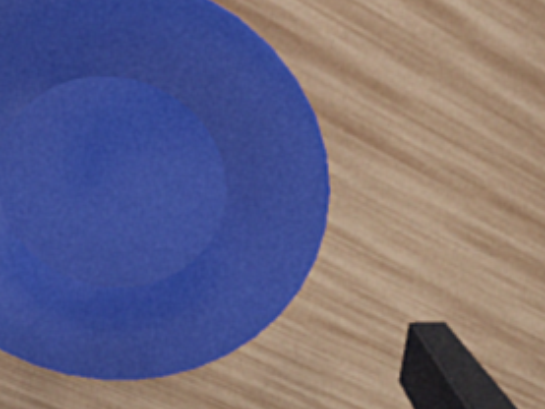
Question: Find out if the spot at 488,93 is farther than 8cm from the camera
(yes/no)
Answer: Yes

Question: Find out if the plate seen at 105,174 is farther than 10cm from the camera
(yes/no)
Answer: Yes

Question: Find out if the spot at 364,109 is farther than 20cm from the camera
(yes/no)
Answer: No

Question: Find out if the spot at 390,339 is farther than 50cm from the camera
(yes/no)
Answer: No

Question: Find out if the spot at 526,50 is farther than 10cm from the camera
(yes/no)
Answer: Yes

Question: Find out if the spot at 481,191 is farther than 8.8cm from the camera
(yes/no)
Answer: Yes

